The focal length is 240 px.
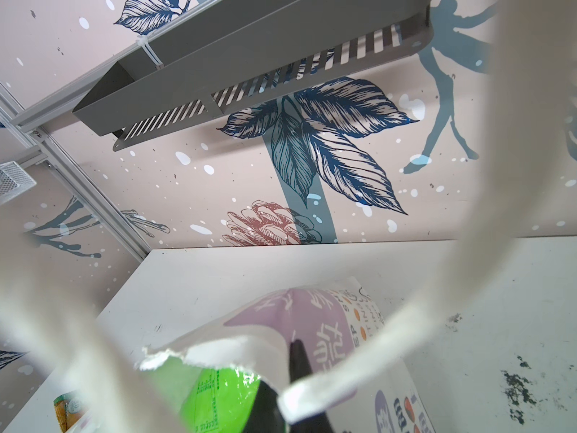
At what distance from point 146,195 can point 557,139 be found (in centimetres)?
79.9

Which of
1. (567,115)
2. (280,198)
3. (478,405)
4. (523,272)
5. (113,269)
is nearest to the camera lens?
(478,405)

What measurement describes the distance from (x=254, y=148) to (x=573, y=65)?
43.2cm

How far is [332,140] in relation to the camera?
410 mm

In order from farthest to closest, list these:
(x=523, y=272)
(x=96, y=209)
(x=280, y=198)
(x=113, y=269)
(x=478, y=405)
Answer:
(x=113, y=269) → (x=96, y=209) → (x=280, y=198) → (x=523, y=272) → (x=478, y=405)

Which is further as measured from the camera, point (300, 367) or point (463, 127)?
point (463, 127)

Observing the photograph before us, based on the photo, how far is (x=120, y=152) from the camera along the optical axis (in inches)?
22.26

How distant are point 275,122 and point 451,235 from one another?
371 millimetres

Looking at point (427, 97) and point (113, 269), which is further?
point (113, 269)

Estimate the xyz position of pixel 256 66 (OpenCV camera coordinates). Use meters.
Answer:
(-0.027, -0.121, 0.208)

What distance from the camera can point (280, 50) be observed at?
19.4 cm

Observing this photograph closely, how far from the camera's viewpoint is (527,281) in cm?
34.5

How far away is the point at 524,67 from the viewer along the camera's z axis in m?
0.283

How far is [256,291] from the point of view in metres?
0.503

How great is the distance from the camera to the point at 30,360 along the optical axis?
0.562 metres

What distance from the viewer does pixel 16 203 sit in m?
0.553

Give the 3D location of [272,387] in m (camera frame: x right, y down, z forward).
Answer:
(-0.004, 0.045, 0.069)

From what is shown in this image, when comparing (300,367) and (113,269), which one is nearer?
(300,367)

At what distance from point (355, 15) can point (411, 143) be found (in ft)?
0.836

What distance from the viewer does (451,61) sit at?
11.83 inches

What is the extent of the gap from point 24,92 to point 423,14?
0.763 meters

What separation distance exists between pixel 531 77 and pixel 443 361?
0.343 m

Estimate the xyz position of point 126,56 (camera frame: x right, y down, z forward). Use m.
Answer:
(-0.236, -0.218, 0.350)
